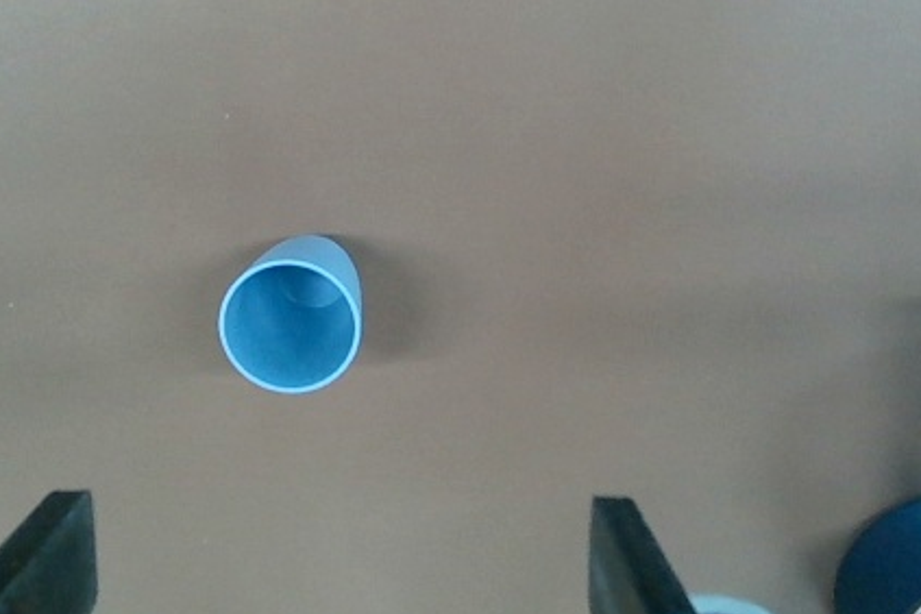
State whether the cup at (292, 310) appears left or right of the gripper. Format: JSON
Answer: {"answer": "left"}
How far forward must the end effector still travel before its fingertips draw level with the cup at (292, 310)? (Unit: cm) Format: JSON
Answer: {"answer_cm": 40.1}
